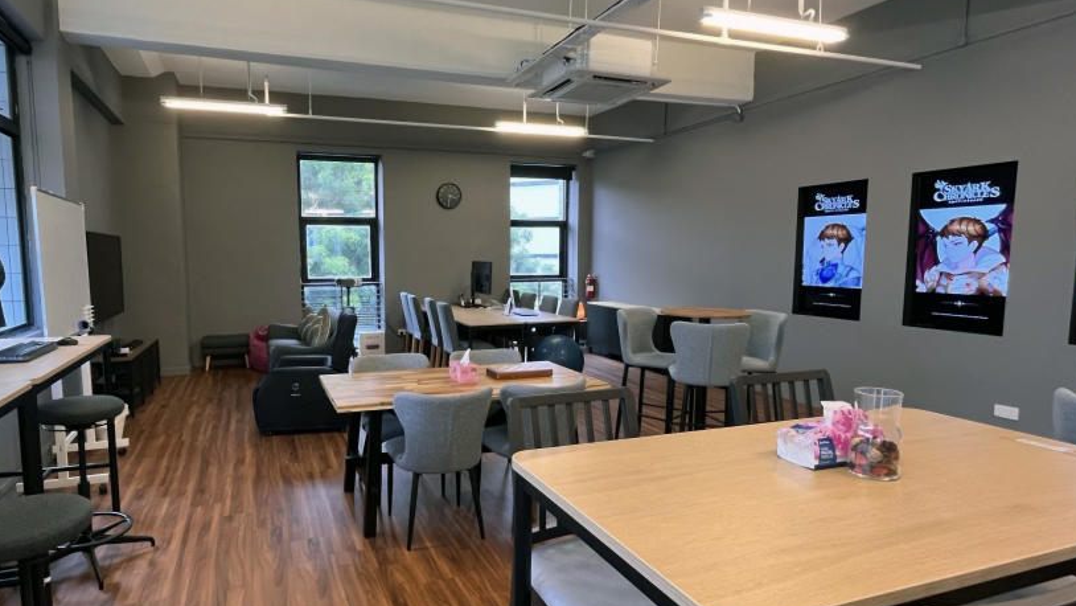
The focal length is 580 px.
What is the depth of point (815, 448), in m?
1.506
